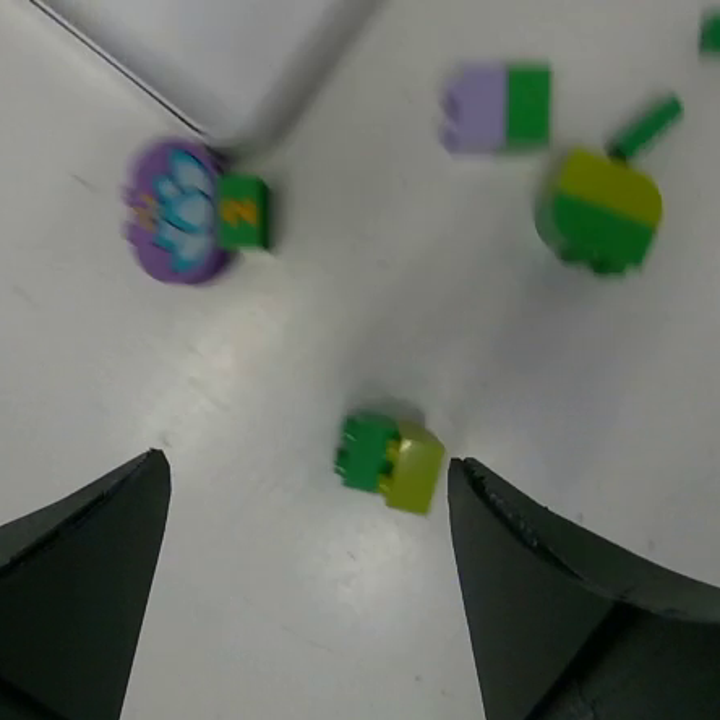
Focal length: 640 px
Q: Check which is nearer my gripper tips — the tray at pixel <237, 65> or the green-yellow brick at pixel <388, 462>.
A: Of the tray at pixel <237, 65> and the green-yellow brick at pixel <388, 462>, the one the claw is nearest to is the green-yellow brick.
